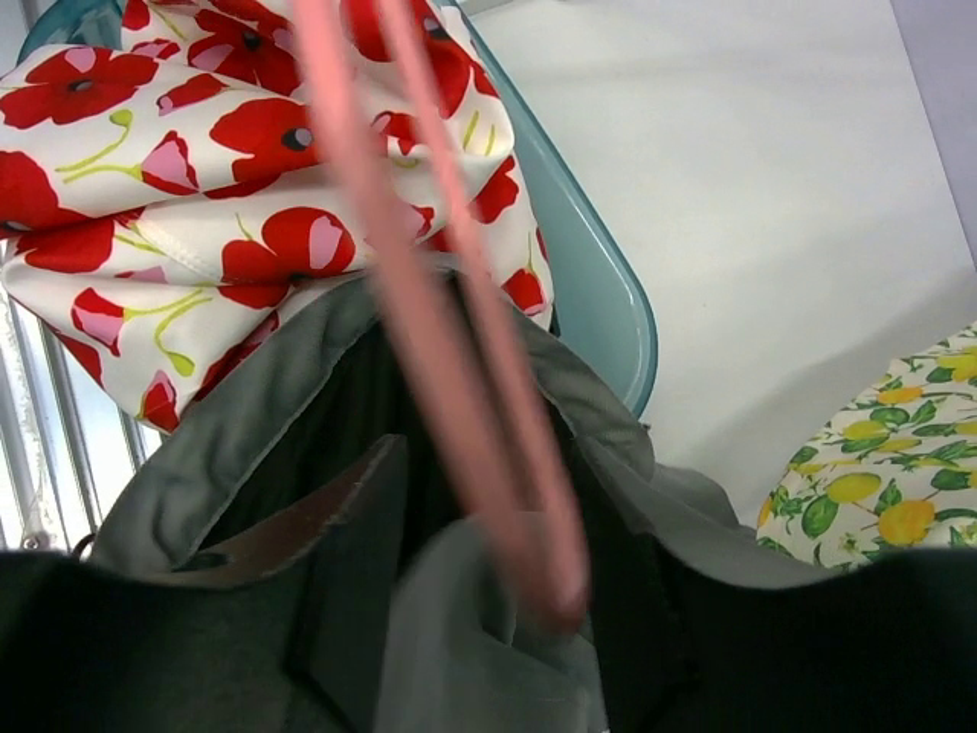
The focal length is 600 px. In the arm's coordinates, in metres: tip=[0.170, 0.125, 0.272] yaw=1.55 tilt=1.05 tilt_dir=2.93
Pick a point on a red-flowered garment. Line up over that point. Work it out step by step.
Red-flowered garment: at (171, 217)
Where the gripper would land: (369, 461)
Error right in the image ≈ -0.095 m
Error up in the image ≈ 0.090 m
Image right, in the arm's axes = (cos(yaw), sin(yaw)) = (cos(1.55), sin(1.55)) = (0.021, 1.000)
Image up, in the arm's axes = (-sin(yaw), cos(yaw)) = (-1.000, 0.021)
Move = error right * image right + error up * image up = -0.095 * (0.021, 1.000) + 0.090 * (-1.000, 0.021) = (-0.092, -0.093) m
New position = tip + move = (0.170, 0.125) + (-0.092, -0.093) = (0.078, 0.032) m
Distance to move = sqrt((-0.092)^2 + (-0.093)^2) = 0.131 m
Lined up before moving (within 0.02 m)? 0.131 >= 0.02, so no
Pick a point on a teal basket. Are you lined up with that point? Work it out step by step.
Teal basket: at (602, 301)
Where the gripper would land: (369, 461)
Error right in the image ≈ 0.136 m
Error up in the image ≈ 0.099 m
Image right, in the arm's axes = (cos(yaw), sin(yaw)) = (cos(1.55), sin(1.55)) = (0.021, 1.000)
Image up, in the arm's axes = (-sin(yaw), cos(yaw)) = (-1.000, 0.021)
Move = error right * image right + error up * image up = 0.136 * (0.021, 1.000) + 0.099 * (-1.000, 0.021) = (-0.096, 0.138) m
New position = tip + move = (0.170, 0.125) + (-0.096, 0.138) = (0.074, 0.263) m
Distance to move = sqrt((-0.096)^2 + 0.138^2) = 0.168 m
Lined up (within 0.02 m)? 0.168 >= 0.02, so no
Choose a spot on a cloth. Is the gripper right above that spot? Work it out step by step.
Cloth: at (883, 481)
Where the gripper would land: (369, 461)
Error right in the image ≈ 0.212 m
Error up in the image ≈ -0.014 m
Image right, in the arm's axes = (cos(yaw), sin(yaw)) = (cos(1.55), sin(1.55)) = (0.021, 1.000)
Image up, in the arm's axes = (-sin(yaw), cos(yaw)) = (-1.000, 0.021)
Move = error right * image right + error up * image up = 0.212 * (0.021, 1.000) + (-0.014) * (-1.000, 0.021) = (0.018, 0.212) m
New position = tip + move = (0.170, 0.125) + (0.018, 0.212) = (0.188, 0.337) m
Distance to move = sqrt(0.018^2 + 0.212^2) = 0.213 m
Lined up (within 0.02 m)? 0.213 >= 0.02, so no
